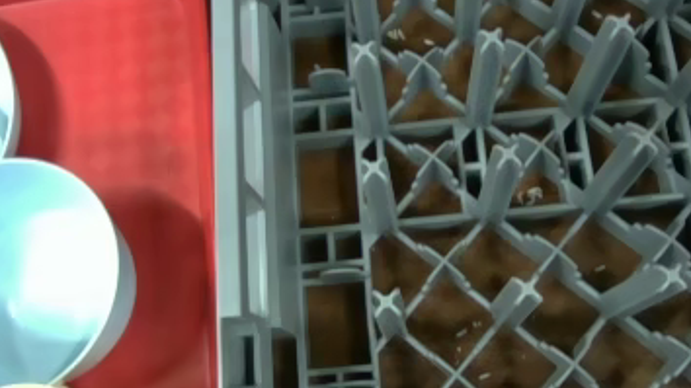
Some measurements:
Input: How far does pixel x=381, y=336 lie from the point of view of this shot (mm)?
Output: Close to 309 mm.
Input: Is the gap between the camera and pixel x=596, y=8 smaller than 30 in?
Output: yes
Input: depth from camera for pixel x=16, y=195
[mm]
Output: Roughly 328 mm.
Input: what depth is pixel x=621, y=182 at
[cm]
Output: It's about 27.0 cm away.
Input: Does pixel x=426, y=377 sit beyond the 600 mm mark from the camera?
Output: no
